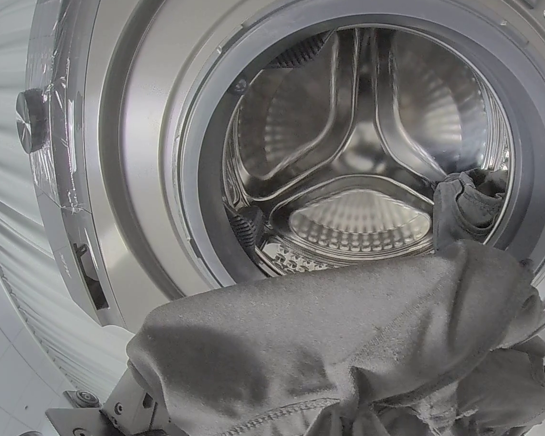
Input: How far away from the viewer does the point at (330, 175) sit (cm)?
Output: 45.0
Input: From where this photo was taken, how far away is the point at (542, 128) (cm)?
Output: 10.8
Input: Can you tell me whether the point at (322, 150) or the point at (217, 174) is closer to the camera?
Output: point at (217, 174)
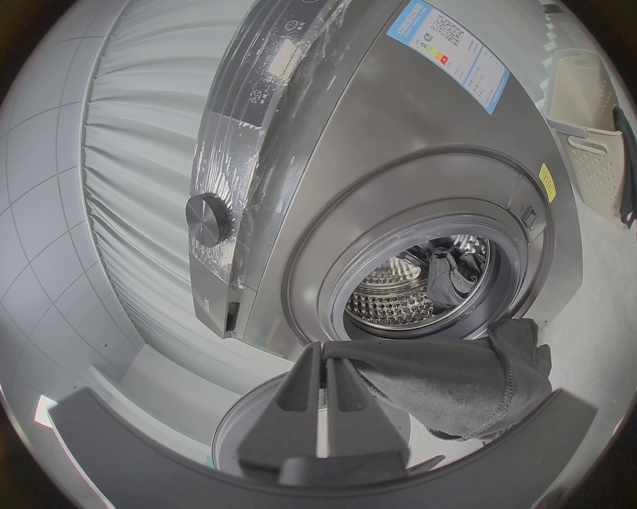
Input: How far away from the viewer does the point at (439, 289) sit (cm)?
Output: 36.6
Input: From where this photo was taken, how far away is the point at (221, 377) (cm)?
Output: 216.5
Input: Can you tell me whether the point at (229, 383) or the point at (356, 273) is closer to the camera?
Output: point at (356, 273)
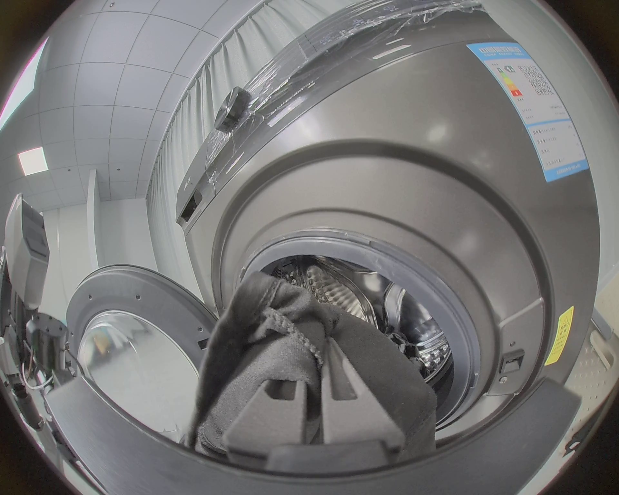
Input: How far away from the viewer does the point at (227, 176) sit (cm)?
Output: 18.7
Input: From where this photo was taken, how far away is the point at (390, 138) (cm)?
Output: 9.2
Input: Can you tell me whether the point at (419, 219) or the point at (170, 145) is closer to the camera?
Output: point at (419, 219)
